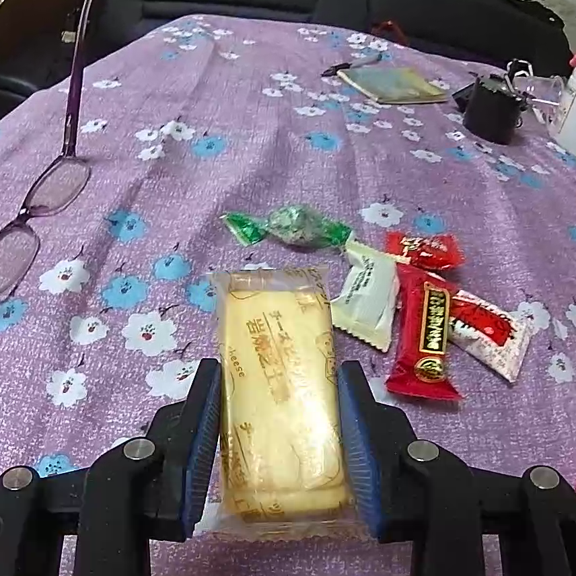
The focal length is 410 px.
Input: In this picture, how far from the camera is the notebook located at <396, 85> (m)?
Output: 0.419
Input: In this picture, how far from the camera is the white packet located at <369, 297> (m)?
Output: 0.183
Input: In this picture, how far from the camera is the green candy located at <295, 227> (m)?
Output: 0.213
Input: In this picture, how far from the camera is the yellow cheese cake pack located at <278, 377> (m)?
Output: 0.116
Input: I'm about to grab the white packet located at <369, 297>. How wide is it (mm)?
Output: 26
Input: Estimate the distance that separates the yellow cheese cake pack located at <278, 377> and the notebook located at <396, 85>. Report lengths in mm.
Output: 404
